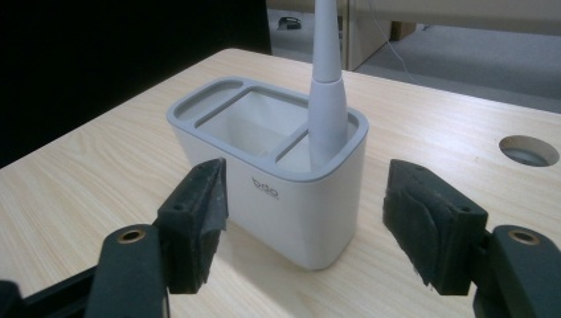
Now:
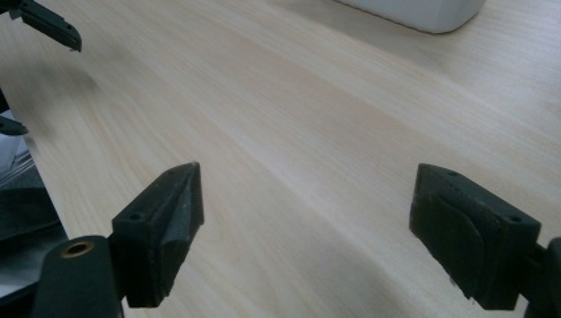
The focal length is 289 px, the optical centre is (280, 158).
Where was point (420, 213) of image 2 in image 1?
on the gripper
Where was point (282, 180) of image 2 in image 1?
out of view
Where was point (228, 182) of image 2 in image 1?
out of view
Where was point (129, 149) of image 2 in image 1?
out of view
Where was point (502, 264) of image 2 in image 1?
on the gripper
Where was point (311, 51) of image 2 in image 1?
[195, 294]
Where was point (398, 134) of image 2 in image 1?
out of view
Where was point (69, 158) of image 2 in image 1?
out of view
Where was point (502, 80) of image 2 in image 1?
out of view
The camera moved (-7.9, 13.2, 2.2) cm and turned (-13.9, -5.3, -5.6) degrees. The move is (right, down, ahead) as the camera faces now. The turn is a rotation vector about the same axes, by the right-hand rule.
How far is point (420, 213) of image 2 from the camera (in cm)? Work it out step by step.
Same point in image 1: it moves with the camera, so can't triangulate
Depth by eye ≈ 9.2 cm
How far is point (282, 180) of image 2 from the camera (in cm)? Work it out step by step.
Same point in image 1: out of view, so can't triangulate
Depth by eye ≈ 17.0 cm
